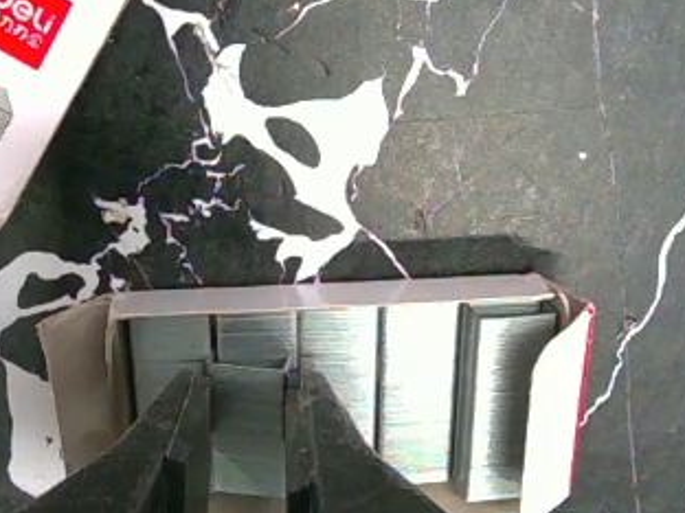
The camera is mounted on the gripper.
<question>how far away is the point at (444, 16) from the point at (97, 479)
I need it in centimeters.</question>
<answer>8.1 centimeters</answer>
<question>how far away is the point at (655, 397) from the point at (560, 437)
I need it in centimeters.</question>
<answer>2.7 centimeters</answer>
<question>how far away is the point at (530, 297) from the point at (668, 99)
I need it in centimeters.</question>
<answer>3.6 centimeters</answer>
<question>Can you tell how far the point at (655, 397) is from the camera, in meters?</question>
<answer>0.169 meters</answer>
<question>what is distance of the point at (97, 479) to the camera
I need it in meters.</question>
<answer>0.097 meters</answer>
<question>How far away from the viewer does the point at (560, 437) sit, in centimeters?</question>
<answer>15.1 centimeters</answer>
